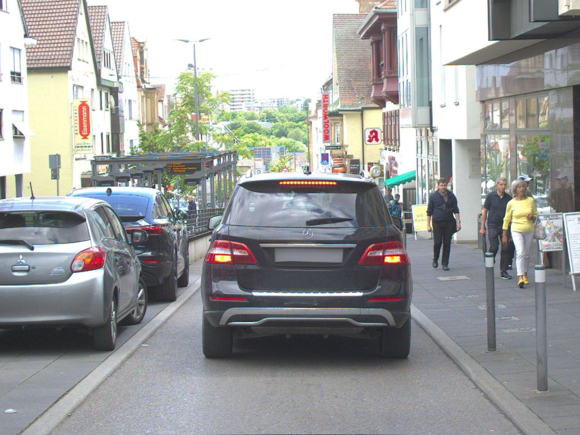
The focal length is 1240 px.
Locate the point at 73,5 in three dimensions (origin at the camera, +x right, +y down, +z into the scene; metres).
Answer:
(-12.30, -11.97, 70.55)

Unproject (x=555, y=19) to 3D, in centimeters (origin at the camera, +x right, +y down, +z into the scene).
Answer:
(357, -265, 1665)

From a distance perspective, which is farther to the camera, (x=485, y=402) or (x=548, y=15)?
(x=548, y=15)

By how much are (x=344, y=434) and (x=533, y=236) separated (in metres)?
11.2

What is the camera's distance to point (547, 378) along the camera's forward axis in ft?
31.0

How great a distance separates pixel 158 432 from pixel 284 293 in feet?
9.27

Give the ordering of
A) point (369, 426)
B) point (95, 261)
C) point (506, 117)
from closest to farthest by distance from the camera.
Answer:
point (369, 426), point (95, 261), point (506, 117)

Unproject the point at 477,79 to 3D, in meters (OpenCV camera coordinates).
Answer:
(4.86, -3.56, 32.13)

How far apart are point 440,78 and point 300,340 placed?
1132 inches

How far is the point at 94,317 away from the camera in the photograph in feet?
37.8

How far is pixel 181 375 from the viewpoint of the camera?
10658mm

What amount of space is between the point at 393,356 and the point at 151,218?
659cm

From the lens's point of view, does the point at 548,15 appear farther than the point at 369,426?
Yes

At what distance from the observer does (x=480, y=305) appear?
16.6m

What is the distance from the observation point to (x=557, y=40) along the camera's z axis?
67.3 feet

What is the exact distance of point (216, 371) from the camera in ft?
35.8

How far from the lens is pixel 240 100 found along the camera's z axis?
174ft

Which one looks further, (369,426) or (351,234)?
(351,234)

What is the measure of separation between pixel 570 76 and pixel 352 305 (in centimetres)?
1102

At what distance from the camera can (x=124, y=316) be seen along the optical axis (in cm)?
1211

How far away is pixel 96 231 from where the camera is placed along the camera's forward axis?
11.7 m

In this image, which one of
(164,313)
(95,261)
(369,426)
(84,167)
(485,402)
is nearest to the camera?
(369,426)

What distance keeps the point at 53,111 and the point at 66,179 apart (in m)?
3.69
